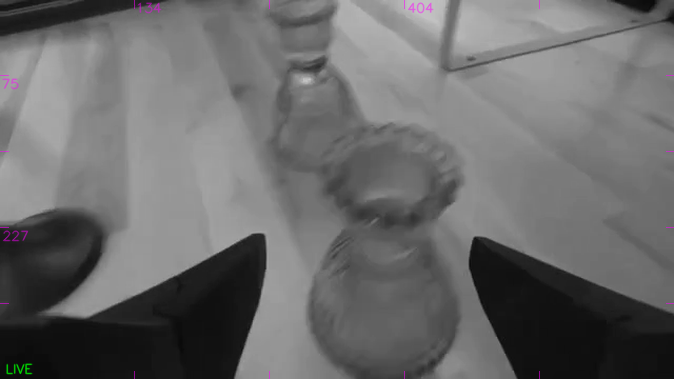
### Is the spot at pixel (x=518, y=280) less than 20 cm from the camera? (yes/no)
Yes.

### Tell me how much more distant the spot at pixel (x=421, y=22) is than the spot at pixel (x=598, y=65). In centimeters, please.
7.8 cm.

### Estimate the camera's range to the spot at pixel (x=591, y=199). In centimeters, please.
19.4 cm.

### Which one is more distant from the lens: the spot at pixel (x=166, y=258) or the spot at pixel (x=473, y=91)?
The spot at pixel (x=473, y=91).

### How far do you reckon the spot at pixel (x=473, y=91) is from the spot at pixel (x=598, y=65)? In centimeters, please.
11.4 cm.

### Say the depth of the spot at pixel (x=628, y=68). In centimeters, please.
27.7 cm.

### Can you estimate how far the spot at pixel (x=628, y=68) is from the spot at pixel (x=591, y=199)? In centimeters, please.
16.2 cm.

